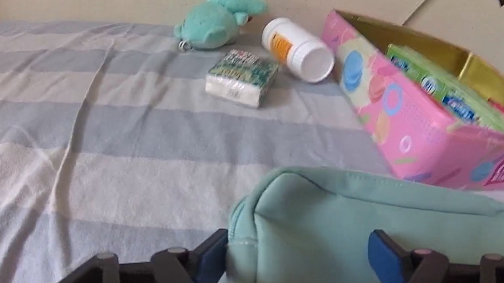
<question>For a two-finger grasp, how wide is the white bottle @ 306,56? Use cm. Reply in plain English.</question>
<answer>The width across the white bottle @ 306,56 works out to 4.6 cm.</answer>
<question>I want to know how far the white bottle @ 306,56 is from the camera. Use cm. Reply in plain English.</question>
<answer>Measured from the camera, the white bottle @ 306,56 is 33.7 cm away.</answer>
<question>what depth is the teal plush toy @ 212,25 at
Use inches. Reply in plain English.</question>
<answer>The teal plush toy @ 212,25 has a depth from the camera of 13.6 in.</answer>
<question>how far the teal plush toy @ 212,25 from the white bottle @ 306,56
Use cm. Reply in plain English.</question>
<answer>The 3D distance between the teal plush toy @ 212,25 and the white bottle @ 306,56 comes to 11.8 cm.</answer>
